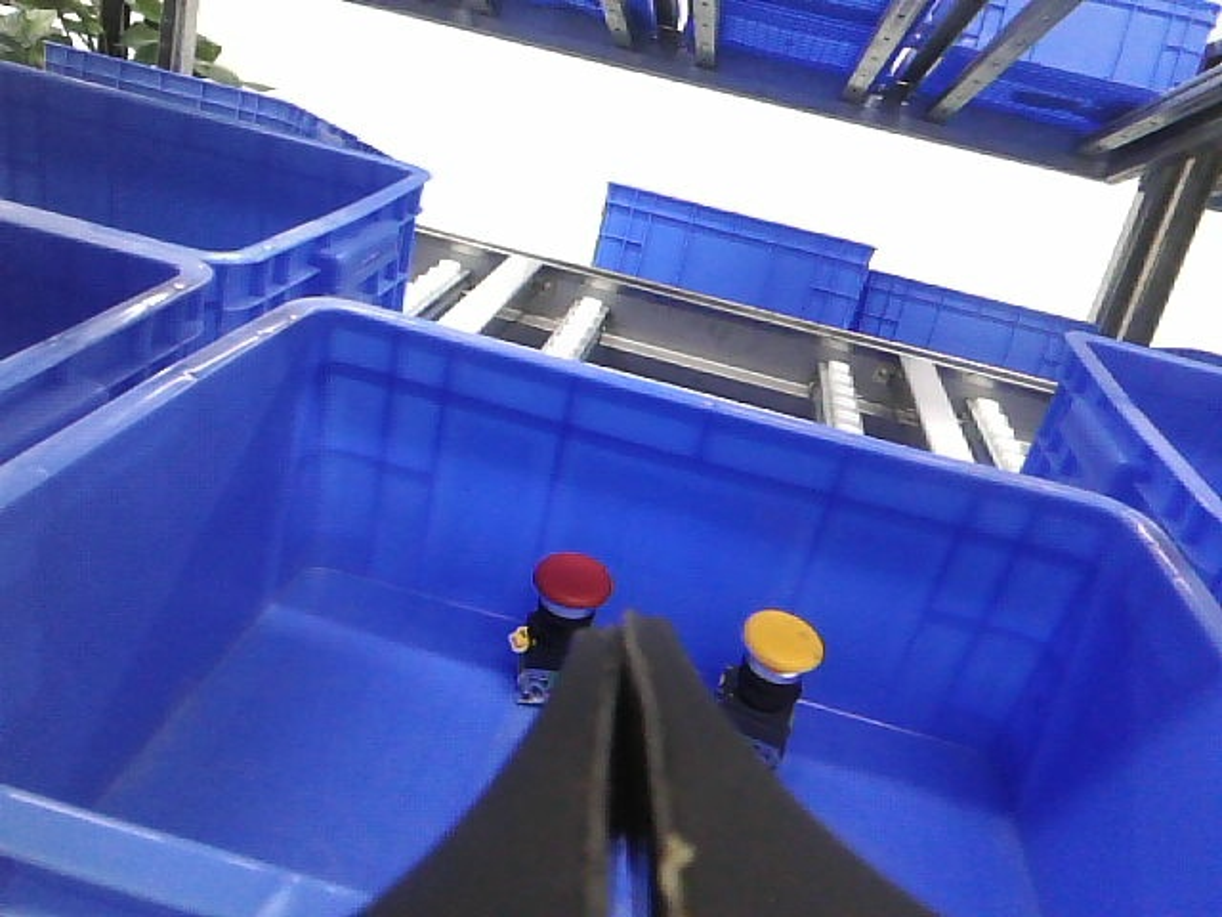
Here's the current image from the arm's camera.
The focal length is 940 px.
would the dark red domed button be more than 1.8 cm across
(Y/N)
Answer: Y
Please report the distance between the lens and the dark red domed button. Answer in centimetres. No need to be exact. Just the number.
Answer: 45
